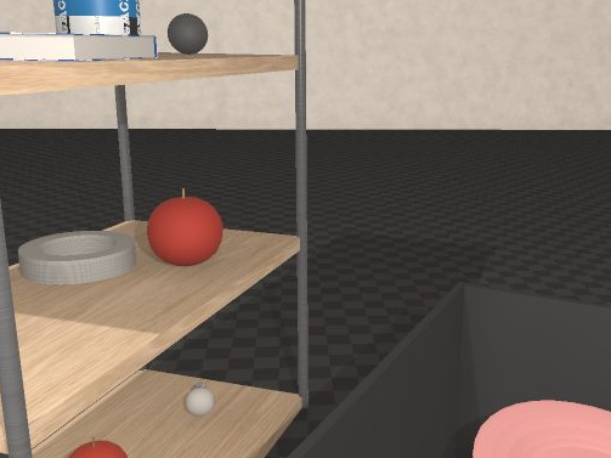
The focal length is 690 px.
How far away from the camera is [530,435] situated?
24.18 inches

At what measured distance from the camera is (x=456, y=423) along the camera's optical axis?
76.7cm

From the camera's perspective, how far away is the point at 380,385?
0.539m

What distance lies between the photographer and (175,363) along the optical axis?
105.6 centimetres

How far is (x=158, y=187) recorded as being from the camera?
2307 millimetres

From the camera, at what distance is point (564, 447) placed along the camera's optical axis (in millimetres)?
614

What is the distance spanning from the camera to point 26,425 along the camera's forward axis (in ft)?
1.435

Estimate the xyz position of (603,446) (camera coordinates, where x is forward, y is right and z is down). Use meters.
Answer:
(0.620, 0.276, 0.202)

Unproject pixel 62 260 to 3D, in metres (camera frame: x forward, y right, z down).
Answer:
(0.699, -0.236, 0.031)

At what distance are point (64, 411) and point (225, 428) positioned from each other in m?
0.393

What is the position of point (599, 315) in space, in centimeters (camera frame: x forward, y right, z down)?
(66.3, 29.1, 8.6)

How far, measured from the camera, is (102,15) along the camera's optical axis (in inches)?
24.63

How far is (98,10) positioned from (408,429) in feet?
1.512

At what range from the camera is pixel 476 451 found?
0.572m
